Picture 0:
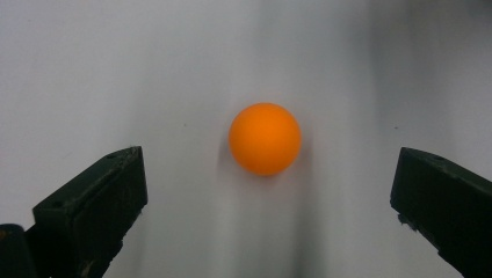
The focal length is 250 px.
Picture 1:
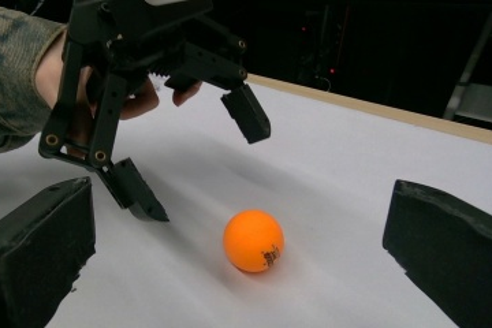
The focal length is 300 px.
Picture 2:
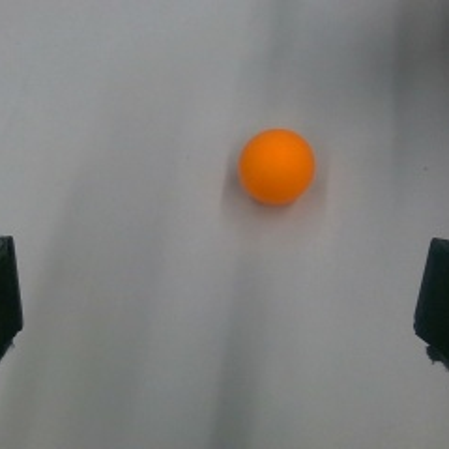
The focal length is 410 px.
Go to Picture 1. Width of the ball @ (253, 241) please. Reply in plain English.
I'd estimate 3.8cm.
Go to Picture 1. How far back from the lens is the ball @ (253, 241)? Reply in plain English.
It's roughly 18.2cm from the lens.
